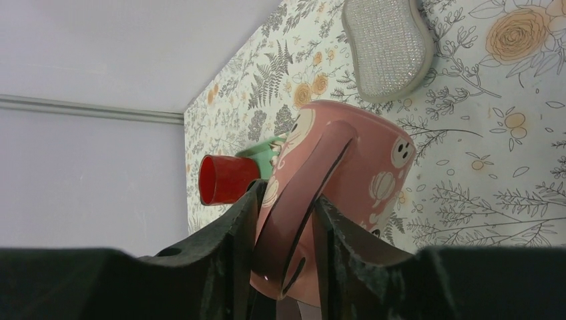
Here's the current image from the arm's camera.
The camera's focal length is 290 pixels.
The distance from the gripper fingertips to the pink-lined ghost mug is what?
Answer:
40 millimeters
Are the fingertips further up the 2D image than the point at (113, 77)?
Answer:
no
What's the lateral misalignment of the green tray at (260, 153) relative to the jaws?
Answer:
45 millimeters to the left
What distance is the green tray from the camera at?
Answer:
520 millimeters
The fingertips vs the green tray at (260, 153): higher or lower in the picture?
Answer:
lower
